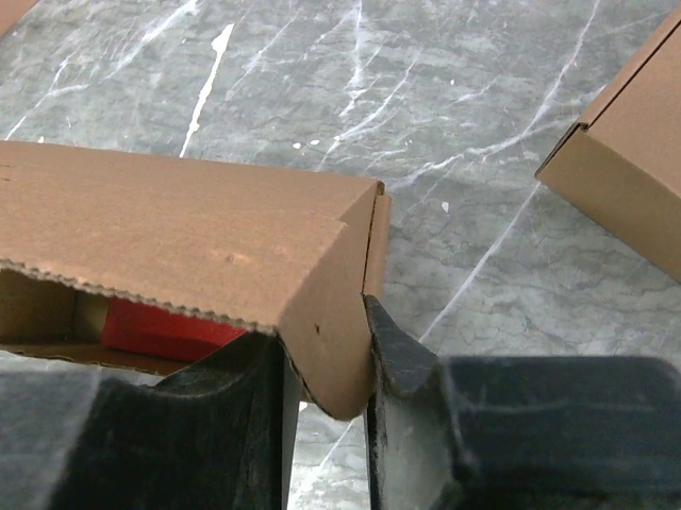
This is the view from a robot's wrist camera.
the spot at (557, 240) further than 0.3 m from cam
Nope

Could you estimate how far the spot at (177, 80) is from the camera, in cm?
26.7 cm or so.

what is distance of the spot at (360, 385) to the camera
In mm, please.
Its depth is about 109 mm.

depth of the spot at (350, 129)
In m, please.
I'd say 0.245 m.

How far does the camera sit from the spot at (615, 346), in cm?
Looks like 20.5 cm.

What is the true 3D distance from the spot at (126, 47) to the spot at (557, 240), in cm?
Around 29.6 cm, point to point.

